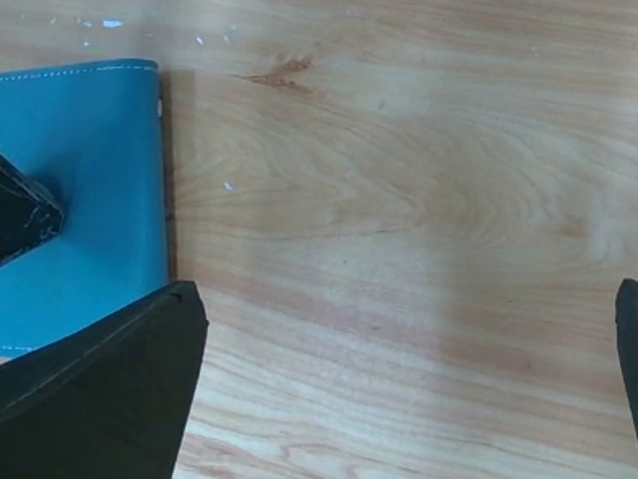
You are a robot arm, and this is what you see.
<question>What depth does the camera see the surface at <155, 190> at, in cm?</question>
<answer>~24.9cm</answer>
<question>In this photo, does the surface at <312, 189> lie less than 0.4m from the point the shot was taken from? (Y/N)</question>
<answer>Y</answer>
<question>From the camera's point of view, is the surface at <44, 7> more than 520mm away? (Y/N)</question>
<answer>N</answer>
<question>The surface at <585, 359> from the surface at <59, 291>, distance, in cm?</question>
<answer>~18.2cm</answer>
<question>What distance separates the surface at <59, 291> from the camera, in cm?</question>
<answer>~26.0cm</answer>
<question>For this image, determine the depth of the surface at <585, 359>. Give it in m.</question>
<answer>~0.208m</answer>
